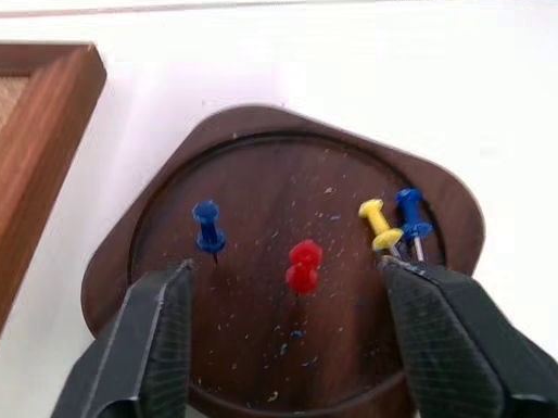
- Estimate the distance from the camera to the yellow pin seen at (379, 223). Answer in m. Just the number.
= 0.119
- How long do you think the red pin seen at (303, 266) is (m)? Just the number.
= 0.014
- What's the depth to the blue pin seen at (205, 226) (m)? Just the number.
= 0.102
